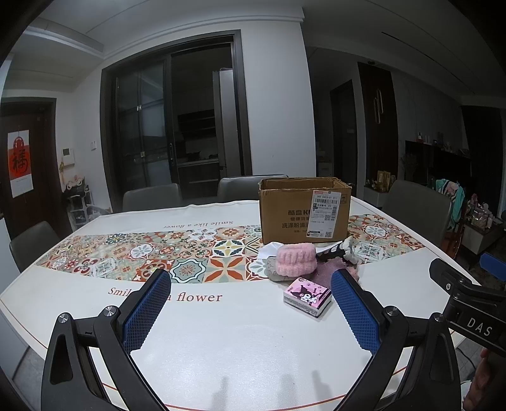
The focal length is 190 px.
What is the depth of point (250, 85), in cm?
140.8
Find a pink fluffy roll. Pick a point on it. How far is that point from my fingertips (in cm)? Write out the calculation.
Where the fingertips would meet: at (250, 265), depth ≈ 13.1 cm
Pink fluffy roll: at (296, 260), depth ≈ 33.0 cm
Ahead = object depth - fingertip depth = 33.0 - 13.1 = 19.9 cm
Right of the fingertips ≈ 8.0 cm
Down from the fingertips ≈ 4.5 cm
Total distance = √(ahead² + right² + down²) = √(19.9² + 8.0² + 4.5²) = 21.9 cm
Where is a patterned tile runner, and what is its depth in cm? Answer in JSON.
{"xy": [222, 254], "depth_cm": 48.3}
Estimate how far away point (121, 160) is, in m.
1.69
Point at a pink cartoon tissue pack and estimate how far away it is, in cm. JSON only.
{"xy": [310, 297], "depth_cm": 28.0}
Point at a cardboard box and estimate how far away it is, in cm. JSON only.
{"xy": [288, 209], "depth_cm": 46.5}
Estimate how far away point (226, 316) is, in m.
0.29
